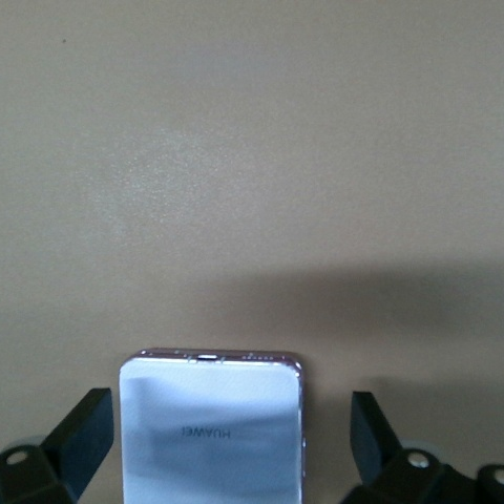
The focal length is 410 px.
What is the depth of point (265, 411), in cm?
15.9
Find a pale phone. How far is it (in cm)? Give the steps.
Pixel: (210, 432)
Edge pixels: (121, 426), (302, 426)
Size in the image = 302 - 121 = 181 px
True size ≈ 7.4 cm
Depth = focal length * true size / size in the image = 410 * 7.4 / 181 = 16.8 cm
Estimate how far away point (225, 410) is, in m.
0.161
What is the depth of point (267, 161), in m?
0.171
